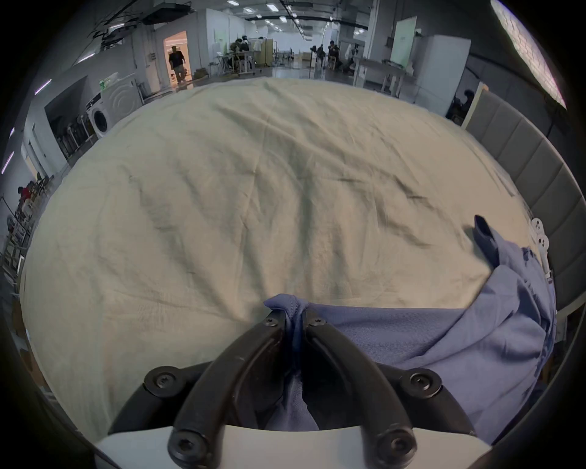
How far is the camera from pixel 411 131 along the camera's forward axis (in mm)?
278

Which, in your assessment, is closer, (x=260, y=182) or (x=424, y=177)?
(x=260, y=182)

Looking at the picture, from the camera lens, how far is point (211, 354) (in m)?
0.08

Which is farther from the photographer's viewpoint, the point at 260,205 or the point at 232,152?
the point at 232,152

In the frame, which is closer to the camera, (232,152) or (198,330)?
(198,330)

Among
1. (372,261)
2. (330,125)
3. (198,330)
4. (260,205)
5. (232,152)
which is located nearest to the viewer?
(198,330)

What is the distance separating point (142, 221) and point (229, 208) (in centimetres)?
9.0

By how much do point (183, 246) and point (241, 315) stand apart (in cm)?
6.7

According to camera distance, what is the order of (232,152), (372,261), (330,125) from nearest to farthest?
(372,261) < (232,152) < (330,125)

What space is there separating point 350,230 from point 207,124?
27.6 cm

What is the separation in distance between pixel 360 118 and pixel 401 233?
0.26 metres

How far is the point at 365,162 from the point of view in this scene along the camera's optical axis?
0.18 meters

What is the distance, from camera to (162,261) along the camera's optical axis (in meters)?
0.10

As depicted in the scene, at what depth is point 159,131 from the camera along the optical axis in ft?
0.76

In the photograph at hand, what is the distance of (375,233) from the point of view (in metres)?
0.13

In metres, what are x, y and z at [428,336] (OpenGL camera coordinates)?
(0.111, -0.083, -0.097)

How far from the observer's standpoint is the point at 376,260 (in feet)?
0.38

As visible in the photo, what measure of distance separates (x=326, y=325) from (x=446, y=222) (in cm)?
17.4

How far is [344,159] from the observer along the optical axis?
17.8 cm

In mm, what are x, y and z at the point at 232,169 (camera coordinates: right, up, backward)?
(-61, 66, -159)

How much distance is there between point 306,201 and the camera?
14.0 cm

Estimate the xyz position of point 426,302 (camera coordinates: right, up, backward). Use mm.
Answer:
(99, -50, -98)

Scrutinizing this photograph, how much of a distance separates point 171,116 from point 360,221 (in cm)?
45.9
